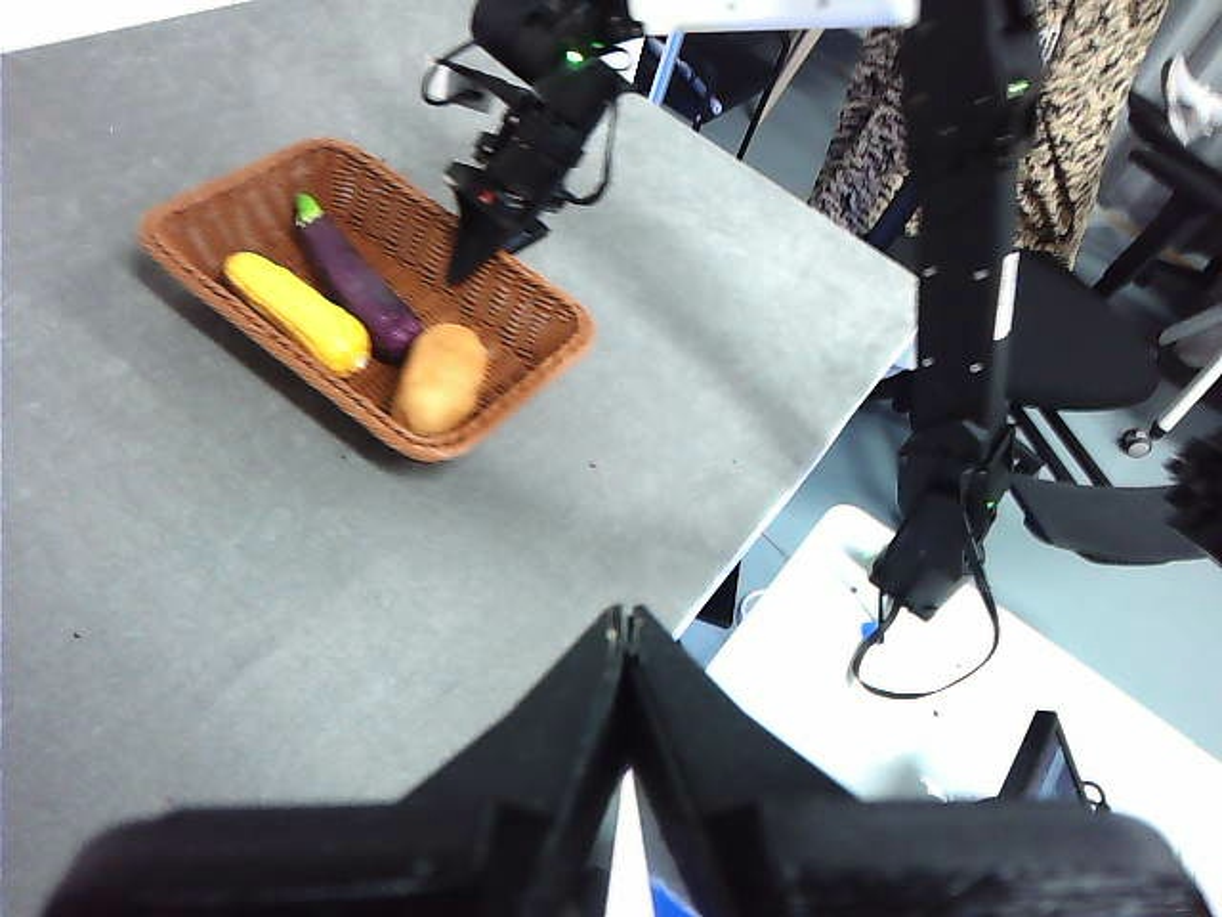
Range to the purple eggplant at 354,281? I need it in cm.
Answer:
Depth: 64.6 cm.
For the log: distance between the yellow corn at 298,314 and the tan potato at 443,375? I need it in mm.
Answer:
I get 104 mm.
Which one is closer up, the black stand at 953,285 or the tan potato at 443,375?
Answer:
The black stand, I think.
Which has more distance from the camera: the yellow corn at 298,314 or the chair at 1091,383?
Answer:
That would be the chair.
